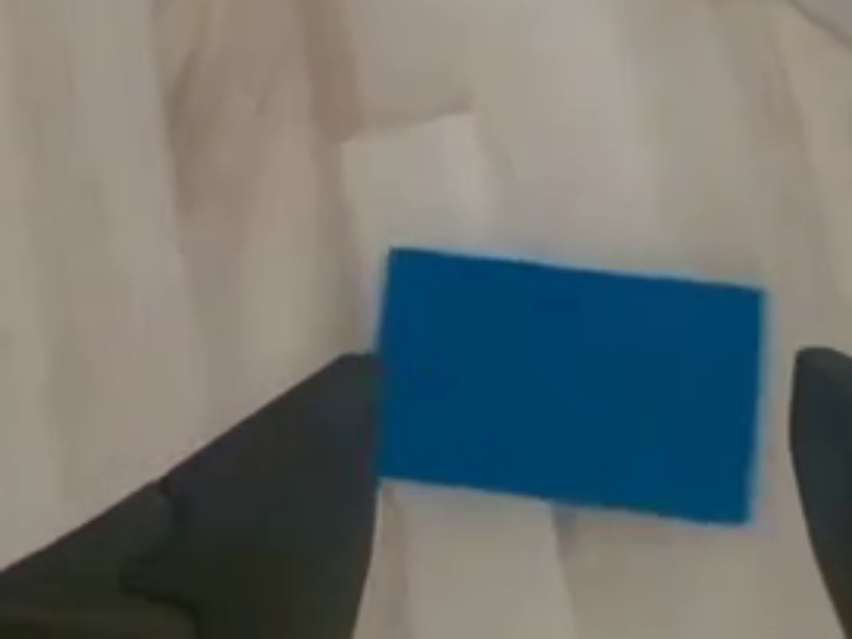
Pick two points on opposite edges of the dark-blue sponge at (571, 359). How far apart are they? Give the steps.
True size ≈ 6.2 cm
Endpoints: (555, 501), (581, 271)
Size in the image = √((581 - 555)² + (501 - 271)²) = 231 px
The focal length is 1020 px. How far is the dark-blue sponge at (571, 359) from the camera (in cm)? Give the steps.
Distance from the camera = focal length · true size / size in the image = 1020 · 6.2 / 231 = 27.4 cm
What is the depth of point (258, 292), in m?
0.297
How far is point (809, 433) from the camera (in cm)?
10.2
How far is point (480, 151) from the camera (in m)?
0.299
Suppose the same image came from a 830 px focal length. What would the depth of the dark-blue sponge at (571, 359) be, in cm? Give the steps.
Distance from the camera = focal length · true size / size in the image = 830 · 6.2 / 231 = 22.3 cm
